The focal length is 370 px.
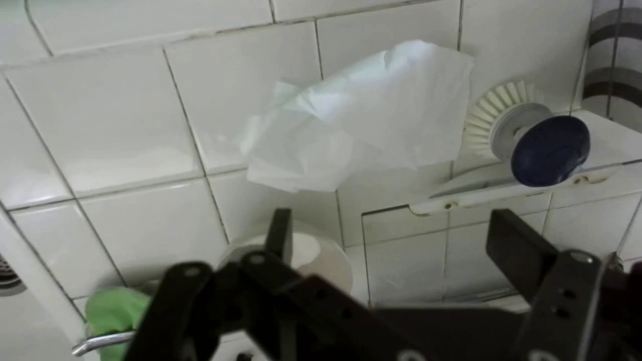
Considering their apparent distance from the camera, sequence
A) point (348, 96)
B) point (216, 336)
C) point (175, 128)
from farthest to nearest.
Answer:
1. point (175, 128)
2. point (348, 96)
3. point (216, 336)

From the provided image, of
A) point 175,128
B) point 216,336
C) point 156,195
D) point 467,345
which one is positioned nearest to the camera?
point 467,345

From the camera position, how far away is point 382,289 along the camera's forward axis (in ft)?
1.40

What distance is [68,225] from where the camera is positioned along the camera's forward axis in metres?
0.33

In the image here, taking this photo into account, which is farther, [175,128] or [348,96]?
[175,128]

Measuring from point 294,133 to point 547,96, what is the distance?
0.23 m

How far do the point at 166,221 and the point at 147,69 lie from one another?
0.14 metres

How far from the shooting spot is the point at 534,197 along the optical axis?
1.267 ft

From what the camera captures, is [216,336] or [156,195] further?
[156,195]

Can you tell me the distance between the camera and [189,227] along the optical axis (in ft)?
1.15

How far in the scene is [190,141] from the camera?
305 mm

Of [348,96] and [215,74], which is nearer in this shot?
[348,96]

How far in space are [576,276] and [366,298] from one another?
344 mm

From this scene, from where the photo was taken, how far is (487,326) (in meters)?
0.09

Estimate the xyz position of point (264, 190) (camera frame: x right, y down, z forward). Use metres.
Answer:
(-0.053, 0.008, 0.338)

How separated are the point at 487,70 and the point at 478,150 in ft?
0.23

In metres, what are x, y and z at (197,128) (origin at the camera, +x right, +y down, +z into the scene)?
(-0.101, -0.043, 0.300)

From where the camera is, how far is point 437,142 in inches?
13.12

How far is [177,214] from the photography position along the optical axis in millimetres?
340

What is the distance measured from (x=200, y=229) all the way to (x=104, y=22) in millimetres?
188

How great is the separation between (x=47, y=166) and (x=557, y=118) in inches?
15.53

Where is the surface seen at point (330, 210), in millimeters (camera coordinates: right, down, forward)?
(8, 29, 359)

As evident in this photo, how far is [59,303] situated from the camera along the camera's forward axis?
37.7 cm
